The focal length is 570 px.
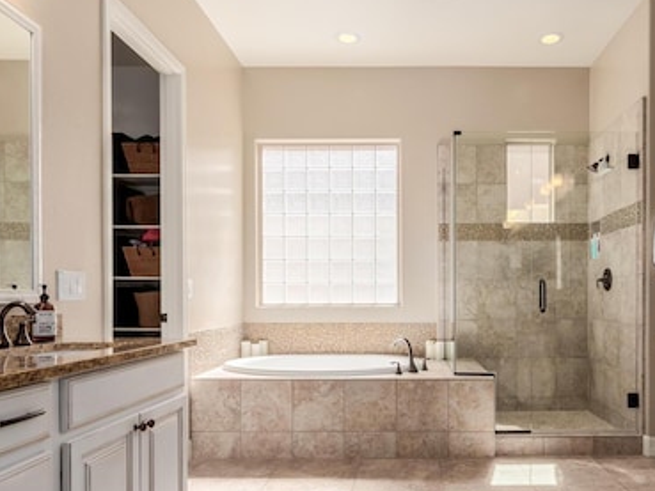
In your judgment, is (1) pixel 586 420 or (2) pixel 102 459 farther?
(1) pixel 586 420

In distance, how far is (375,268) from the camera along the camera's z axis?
15.2 feet

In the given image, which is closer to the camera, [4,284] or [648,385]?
[4,284]

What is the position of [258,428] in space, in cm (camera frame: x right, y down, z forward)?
(-42, 115, 355)

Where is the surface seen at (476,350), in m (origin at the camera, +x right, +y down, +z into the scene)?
(1.09, 0.76, 3.98)

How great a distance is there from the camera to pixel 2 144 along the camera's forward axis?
2036 millimetres

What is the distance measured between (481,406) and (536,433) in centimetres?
44

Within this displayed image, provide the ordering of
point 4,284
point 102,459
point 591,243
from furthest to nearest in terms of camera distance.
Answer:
point 591,243 > point 4,284 > point 102,459

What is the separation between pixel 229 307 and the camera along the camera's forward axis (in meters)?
4.29

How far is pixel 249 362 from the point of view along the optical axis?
4.15 metres

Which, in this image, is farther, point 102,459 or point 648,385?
point 648,385

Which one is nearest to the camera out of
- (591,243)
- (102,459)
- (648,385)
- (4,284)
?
(102,459)

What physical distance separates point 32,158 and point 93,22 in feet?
2.55

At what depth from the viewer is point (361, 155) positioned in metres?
4.73

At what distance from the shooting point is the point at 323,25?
3.99m

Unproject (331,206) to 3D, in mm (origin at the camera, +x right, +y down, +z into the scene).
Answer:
(51, -309, 4739)

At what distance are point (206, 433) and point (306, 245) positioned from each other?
1732mm

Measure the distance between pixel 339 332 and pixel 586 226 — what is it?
2.06 m

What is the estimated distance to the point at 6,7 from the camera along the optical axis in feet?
6.80

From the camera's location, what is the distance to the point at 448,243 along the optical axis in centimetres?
442

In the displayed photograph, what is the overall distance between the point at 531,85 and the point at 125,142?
3.02 m

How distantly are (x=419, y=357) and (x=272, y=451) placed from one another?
1409mm

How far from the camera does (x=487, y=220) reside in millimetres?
4192
